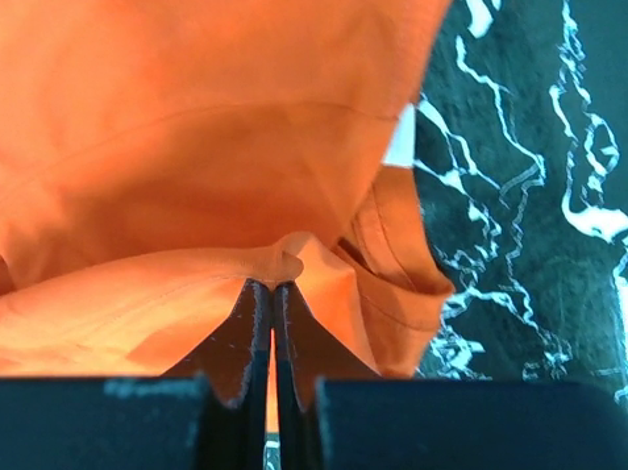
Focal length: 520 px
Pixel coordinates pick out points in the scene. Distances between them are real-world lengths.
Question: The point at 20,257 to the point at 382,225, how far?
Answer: I get 17.2cm.

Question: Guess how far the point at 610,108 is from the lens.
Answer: Approximately 21.1cm.

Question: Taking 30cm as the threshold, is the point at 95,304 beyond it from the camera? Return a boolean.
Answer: False

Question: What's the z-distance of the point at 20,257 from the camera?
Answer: Its depth is about 23.8cm.

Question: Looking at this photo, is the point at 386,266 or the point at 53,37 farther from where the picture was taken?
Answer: the point at 386,266

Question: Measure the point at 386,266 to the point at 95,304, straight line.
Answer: Straight line: 13.0cm.

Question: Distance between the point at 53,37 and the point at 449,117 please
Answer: 16.0cm or so.

